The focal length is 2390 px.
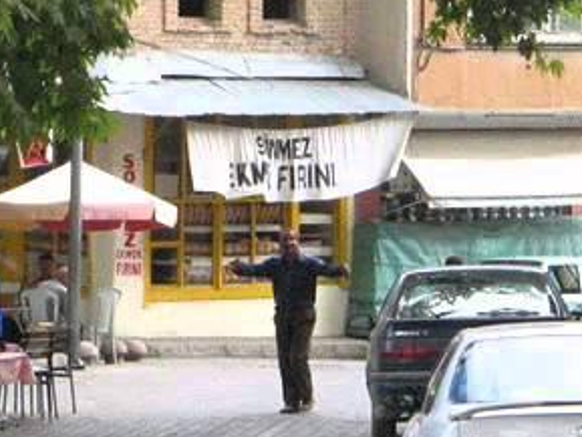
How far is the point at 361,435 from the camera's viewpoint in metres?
24.1

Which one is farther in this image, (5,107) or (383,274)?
(383,274)

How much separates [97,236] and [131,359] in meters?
2.30

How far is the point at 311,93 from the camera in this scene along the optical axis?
40057mm

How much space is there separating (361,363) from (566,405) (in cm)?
2619

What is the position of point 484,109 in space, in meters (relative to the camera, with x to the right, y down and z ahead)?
(3.31, -1.86, 41.06)

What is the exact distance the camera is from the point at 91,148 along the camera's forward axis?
129 feet

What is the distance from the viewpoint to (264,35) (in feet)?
134

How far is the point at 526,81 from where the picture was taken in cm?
4110

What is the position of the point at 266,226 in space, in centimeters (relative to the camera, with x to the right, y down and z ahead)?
(-42, 14, 4113)

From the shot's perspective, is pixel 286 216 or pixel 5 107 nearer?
pixel 5 107

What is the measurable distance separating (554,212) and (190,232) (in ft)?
21.9

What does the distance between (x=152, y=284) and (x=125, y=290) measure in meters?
0.72

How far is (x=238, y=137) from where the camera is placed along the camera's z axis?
39.4m

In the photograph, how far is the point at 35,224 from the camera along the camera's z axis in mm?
35651

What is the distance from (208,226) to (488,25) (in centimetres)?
1564

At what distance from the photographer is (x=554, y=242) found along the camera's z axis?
138 ft

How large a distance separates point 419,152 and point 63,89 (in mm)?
19045

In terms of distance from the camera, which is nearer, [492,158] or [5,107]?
[5,107]

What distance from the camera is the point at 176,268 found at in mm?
40325

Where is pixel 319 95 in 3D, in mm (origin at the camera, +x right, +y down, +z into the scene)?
(471, -2052, 39997)
